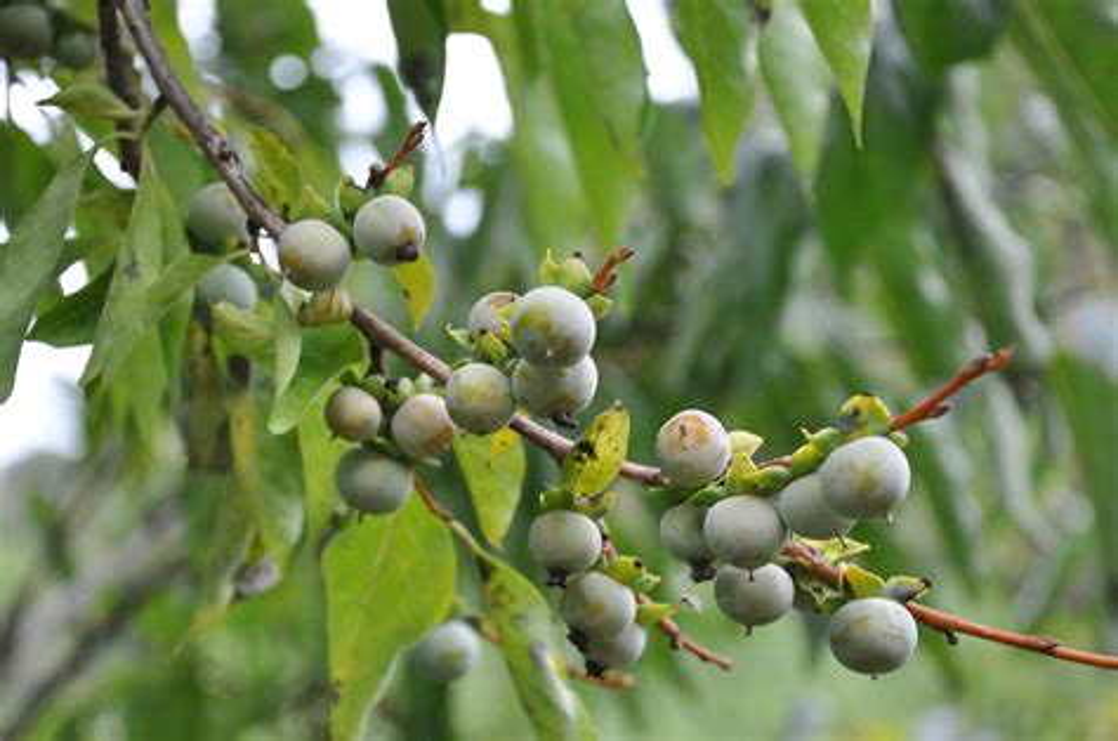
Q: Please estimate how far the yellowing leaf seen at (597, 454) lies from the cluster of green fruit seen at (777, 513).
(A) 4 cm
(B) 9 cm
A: A
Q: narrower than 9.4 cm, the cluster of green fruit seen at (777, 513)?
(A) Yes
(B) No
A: A
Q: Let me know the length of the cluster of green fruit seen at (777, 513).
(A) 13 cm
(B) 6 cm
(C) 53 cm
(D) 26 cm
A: B
